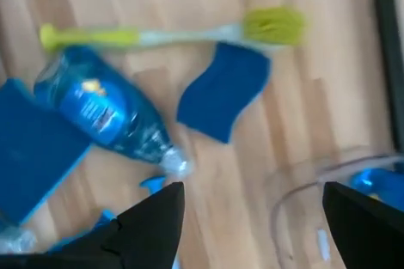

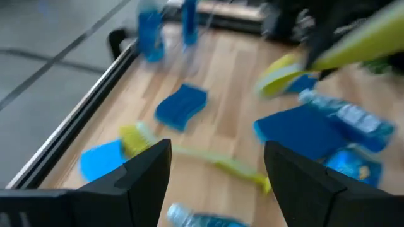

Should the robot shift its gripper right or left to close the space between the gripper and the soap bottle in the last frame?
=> right
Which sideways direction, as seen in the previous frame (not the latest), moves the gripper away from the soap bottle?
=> right
